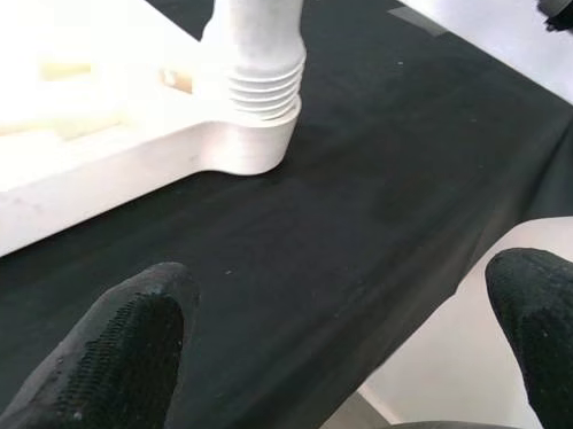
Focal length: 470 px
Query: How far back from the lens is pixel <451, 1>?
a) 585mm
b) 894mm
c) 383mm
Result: a
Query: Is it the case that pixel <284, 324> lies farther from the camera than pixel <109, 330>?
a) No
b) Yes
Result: b
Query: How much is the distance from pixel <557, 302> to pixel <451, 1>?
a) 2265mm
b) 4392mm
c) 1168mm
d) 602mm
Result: d
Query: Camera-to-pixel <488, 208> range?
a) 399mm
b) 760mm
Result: a
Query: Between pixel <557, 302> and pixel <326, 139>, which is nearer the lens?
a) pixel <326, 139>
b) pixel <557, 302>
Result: b
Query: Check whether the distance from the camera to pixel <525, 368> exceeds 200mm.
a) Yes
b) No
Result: b
